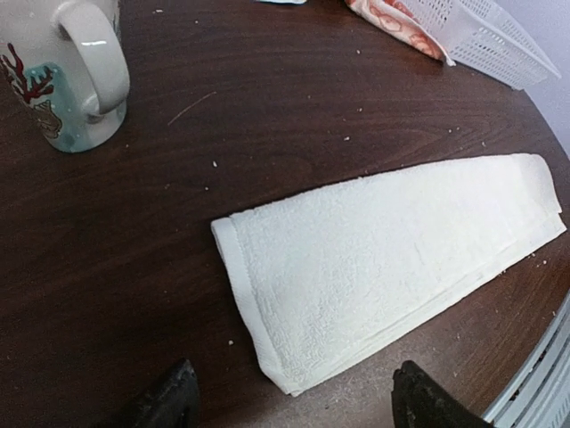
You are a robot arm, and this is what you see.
What is the depth value of the spot at pixel (534, 111) in inches? 19
The spot at pixel (298, 250) is less than 4.2 inches from camera, true? True or false? false
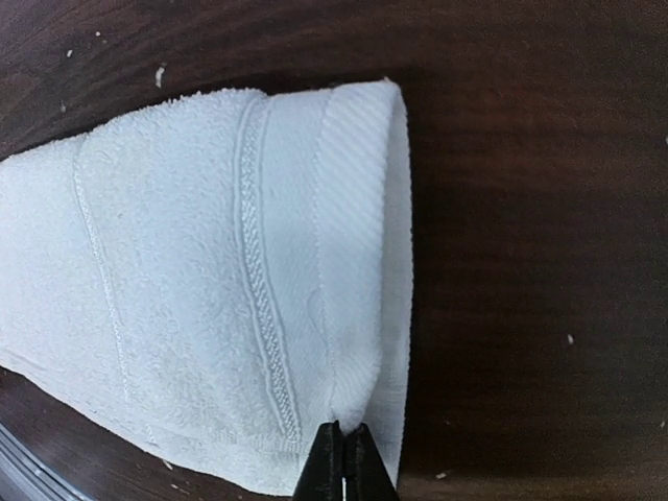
What is the depth value of the spot at pixel (296, 21) in inches? 3
The spot at pixel (392, 121) is less than 1.4 inches from camera, true? True or false? false
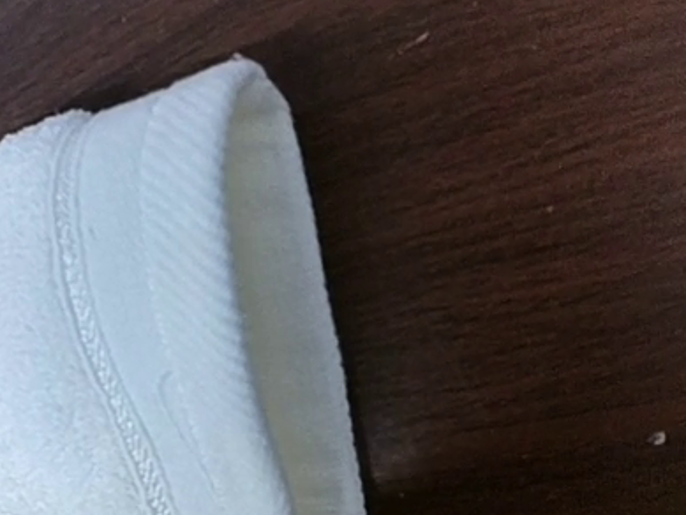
What is the depth value of the spot at pixel (80, 339) in inches? 4
The spot at pixel (436, 152) is less than 1.5 inches from camera, true? True or false? false
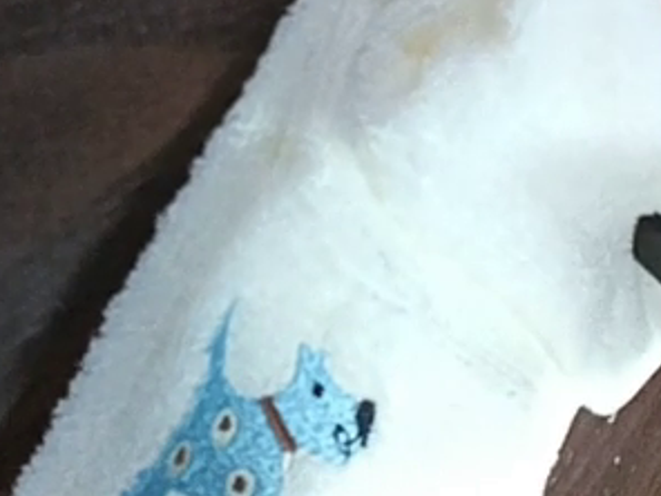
What is the depth value of the spot at pixel (282, 459) in inches? 4
The spot at pixel (68, 479) is less than 3 inches from camera, true? True or false? false
